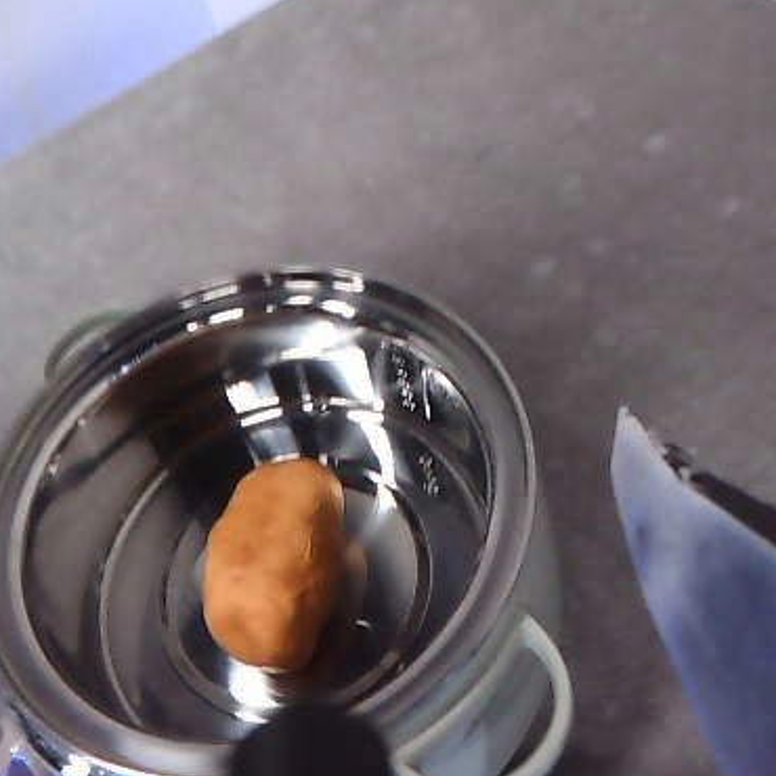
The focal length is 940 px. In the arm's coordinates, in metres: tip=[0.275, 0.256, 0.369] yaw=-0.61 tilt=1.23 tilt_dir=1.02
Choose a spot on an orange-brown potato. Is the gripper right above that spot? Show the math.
Orange-brown potato: pixel (275, 561)
Going straight down, the gripper lands at: (356, 692)
Error right in the image: about -0.048 m
Error up in the image: about 0.136 m
Image right, in the arm's axes = (cos(yaw), sin(yaw)) = (cos(-0.61), sin(-0.61)) = (0.820, -0.573)
Image up, in the arm's axes = (-sin(yaw), cos(yaw)) = (0.573, 0.820)
Move = error right * image right + error up * image up = -0.048 * (0.820, -0.573) + 0.136 * (0.573, 0.820) = (0.039, 0.139) m
New position = tip + move = (0.275, 0.256) + (0.039, 0.139) = (0.314, 0.395) m
Distance to move = sqrt(0.039^2 + 0.139^2) = 0.144 m
Lined up (within 0.02 m)? 0.144 >= 0.02, so no
